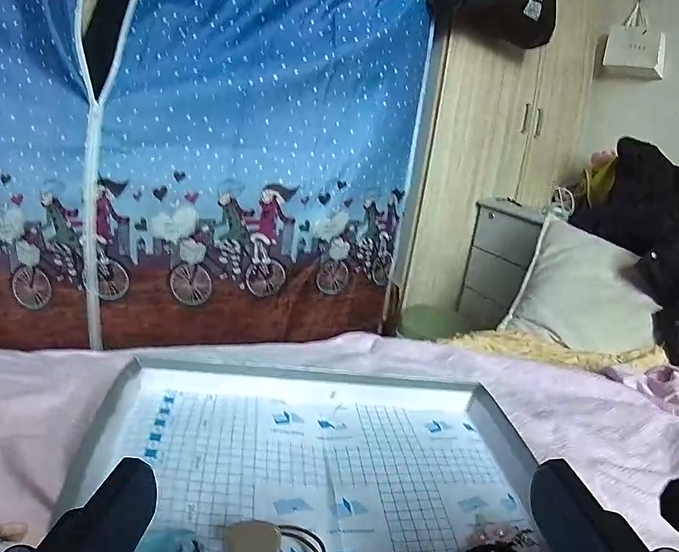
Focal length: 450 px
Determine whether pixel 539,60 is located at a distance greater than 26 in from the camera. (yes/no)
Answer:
yes
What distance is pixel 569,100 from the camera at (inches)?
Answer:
From the lens, pixel 569,100 is about 52.8 in away.
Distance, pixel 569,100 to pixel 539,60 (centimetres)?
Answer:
Measured point to point, pixel 569,100 and pixel 539,60 are 20.9 cm apart.
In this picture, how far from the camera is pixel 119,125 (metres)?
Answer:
From where the picture was taken, pixel 119,125 is about 0.789 m away.
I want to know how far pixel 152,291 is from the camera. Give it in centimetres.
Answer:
Seen from the camera, pixel 152,291 lies at a depth of 92.0 cm.
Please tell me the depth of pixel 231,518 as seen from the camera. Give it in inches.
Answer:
The range from the camera to pixel 231,518 is 10.5 in.
